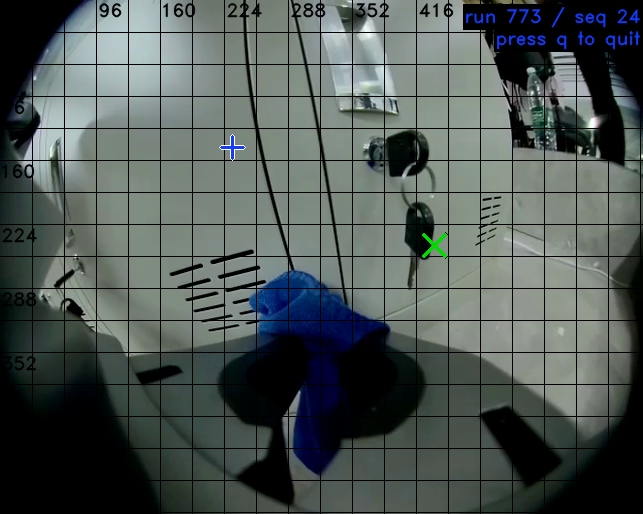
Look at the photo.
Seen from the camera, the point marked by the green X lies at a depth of 0.12m.
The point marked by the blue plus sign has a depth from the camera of 0.06m.
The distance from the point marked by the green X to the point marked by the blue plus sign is 0.17m.
